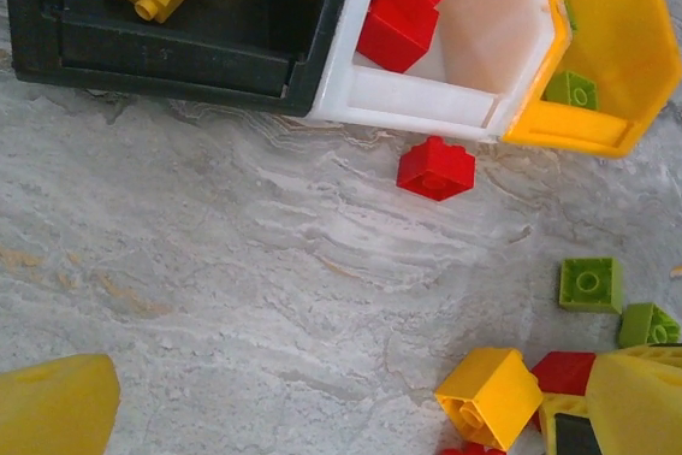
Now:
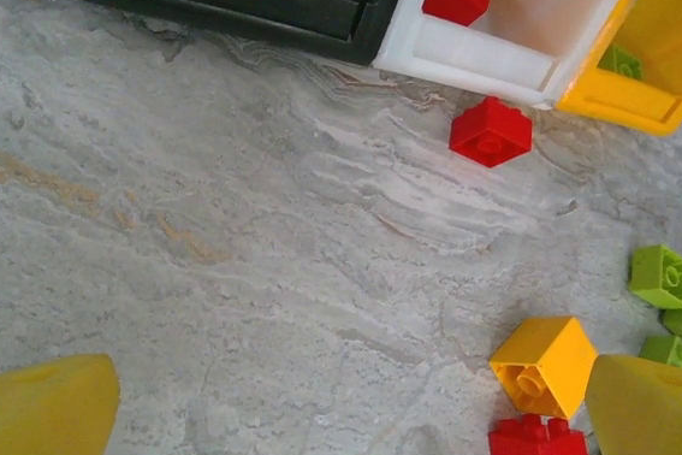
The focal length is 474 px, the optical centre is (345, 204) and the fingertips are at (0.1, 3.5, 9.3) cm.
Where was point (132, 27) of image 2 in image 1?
[74, 92]
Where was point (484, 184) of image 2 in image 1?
[432, 218]
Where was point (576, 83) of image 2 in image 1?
[520, 117]
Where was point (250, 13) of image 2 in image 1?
[181, 80]
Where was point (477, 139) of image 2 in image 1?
[421, 178]
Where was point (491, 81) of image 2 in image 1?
[431, 122]
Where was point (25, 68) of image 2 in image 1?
out of view
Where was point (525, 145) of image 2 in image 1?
[466, 182]
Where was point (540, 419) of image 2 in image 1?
[483, 448]
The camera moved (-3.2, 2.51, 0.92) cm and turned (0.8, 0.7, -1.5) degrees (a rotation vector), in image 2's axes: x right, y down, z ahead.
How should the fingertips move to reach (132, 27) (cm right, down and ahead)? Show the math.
Match in image 1: (74, 92)
Lens distortion: small
Corrected for the turn = (74, 92) rotated by (-0.8, -0.7, 1.5) degrees = (70, 91)
Shift in y = 91 − 27 = 64 px
Pixels from centre = 91 − 204 = -113 px
Depth = (focal length × move down − pixels from centre × move ahead) ÷ shift = (474 × 2.51 − (-113) × 0.92) ÷ 64 = (1189.74 − (-103.96)) ÷ 64 = 1293.7 ÷ 64 = 20.2 cm
Right of the camera = (x − centre x) × depth ÷ focal length = (132 − 345) × 20.2 ÷ 474 = -9.1 cm
Down from the camera = (y − centre y) × depth ÷ focal length = (27 − 204) × 20.2 ÷ 474 = -7.5 cm
From the fingertips = (right, down, depth) − fingertips = (-9.1, -7.5, 20.2) − (0.1, 3.5, 9.3) = (-9.2, -11.0, 10.9) cm
Between the fingers? no
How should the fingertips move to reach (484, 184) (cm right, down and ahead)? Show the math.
Match in image 1: (432, 218)
Lens distortion: small
Corrected for the turn = (432, 218) rotated by (-0.8, -0.7, 1.5) degrees = (426, 227)
Shift in x = 426 − 484 = -58 px
Pixels from centre = 426 − 345 = 81 px
Depth = (focal length × move right − pixels from centre × move ahead) ÷ shift = (474 × (-3.2) − 81 × 0.92) ÷ (-58) = (-1516.8 − 74.52) ÷ (-58) = -1591.32 ÷ (-58) = 27.4 cm
Right of the camera = (x − centre x) × depth ÷ focal length = (484 − 345) × 27.4 ÷ 474 = 8.0 cm
Down from the camera = (y − centre y) × depth ÷ focal length = (184 − 204) × 27.4 ÷ 474 = -1.2 cm
From the fingertips = (right, down, depth) − fingertips = (8.0, -1.2, 27.4) − (0.1, 3.5, 9.3) = (7.9, -4.7, 18.1) cm
Between the fingers? no
